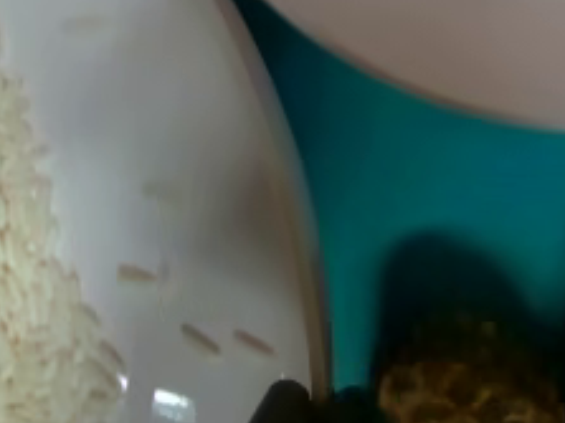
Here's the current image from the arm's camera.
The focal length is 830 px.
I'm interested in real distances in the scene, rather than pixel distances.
spatial distance the spot at (115,59) to the spot at (110,117) ... 1cm
the spot at (59,363) camera distance ... 16cm
depth of the spot at (295,249) ... 13cm
